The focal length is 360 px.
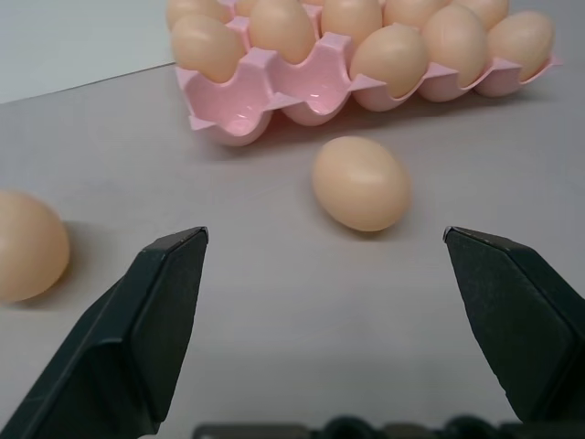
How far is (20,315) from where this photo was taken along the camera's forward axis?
14.5 centimetres

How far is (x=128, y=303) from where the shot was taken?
63mm

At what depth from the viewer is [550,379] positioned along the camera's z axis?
0.207 feet

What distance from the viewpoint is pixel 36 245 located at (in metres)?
0.134

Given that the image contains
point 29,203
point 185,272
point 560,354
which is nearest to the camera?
point 560,354

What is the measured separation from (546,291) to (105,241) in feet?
0.556

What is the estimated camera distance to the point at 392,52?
19.1cm

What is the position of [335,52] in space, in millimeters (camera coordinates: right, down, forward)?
(26, -99, 209)

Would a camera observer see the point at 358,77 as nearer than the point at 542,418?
No

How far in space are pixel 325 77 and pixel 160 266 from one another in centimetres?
18.1

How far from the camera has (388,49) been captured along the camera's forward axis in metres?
0.191

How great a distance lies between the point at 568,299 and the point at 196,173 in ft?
0.576

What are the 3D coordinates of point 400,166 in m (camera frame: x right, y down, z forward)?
(0.049, -0.025, 0.161)

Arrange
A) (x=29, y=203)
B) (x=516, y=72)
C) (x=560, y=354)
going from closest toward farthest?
(x=560, y=354)
(x=29, y=203)
(x=516, y=72)

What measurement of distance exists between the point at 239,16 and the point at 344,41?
7.6 centimetres

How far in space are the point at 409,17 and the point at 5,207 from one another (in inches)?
9.68

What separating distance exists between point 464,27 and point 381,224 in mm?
139

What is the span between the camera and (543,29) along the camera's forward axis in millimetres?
212

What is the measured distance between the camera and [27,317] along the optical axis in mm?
144

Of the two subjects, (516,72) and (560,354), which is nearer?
(560,354)

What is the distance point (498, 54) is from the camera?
21.9 centimetres

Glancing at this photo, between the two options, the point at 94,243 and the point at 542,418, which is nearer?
the point at 542,418

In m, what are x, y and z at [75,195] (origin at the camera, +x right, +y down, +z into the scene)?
(-0.114, -0.014, 0.189)
